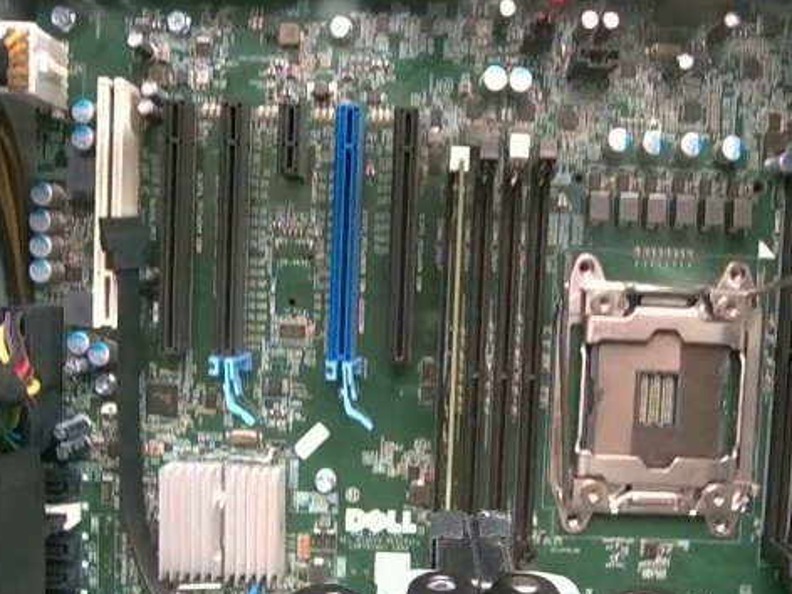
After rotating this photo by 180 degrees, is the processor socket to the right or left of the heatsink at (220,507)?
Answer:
left
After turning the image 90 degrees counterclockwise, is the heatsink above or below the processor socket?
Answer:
below
